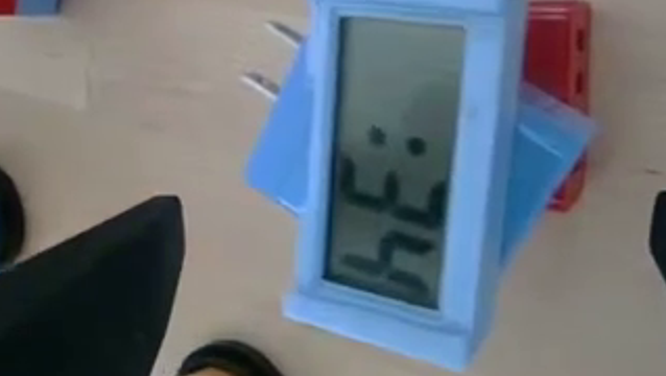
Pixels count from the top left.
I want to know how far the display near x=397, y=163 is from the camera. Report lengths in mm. 113 mm
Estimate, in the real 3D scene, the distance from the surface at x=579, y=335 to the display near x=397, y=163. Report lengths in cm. 9 cm
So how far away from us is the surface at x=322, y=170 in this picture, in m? 0.12 m
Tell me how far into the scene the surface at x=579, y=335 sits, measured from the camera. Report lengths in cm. 17 cm
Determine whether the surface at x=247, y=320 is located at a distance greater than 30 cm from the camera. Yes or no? no
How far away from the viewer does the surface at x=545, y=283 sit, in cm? 17 cm
